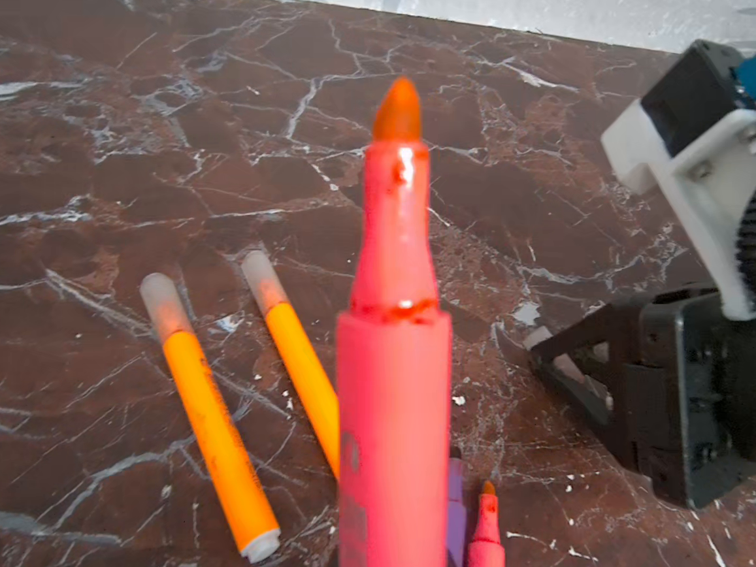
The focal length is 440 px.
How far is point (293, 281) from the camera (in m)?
0.249
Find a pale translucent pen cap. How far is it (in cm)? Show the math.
Pixel: (159, 293)
Opposite edges: (151, 273), (175, 332)
Span in pixels = √((175 − 151)² + (332 − 273)²) = 64 px
Real span ≈ 3.2 cm
Depth = focal length × real span ÷ span in pixels = 440 × 3.2 ÷ 64 = 22.0 cm
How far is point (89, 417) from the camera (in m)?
0.187
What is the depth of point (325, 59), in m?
0.384
